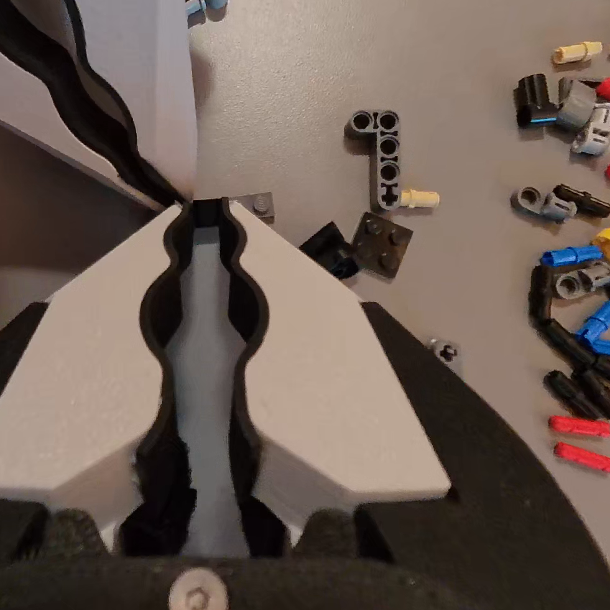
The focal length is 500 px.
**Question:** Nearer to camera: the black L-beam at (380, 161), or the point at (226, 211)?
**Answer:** The point at (226, 211), it seems.

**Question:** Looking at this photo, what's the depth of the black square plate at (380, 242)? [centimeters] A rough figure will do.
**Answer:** Estimated at 16 centimeters.

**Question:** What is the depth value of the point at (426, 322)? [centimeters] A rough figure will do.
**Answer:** Maybe 17 centimeters.

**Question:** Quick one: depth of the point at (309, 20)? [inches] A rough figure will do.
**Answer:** That's 6 inches.

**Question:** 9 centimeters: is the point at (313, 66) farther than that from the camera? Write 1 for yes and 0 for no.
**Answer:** 1

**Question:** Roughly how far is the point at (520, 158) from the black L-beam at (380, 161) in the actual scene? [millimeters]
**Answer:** That's roughly 45 millimeters.

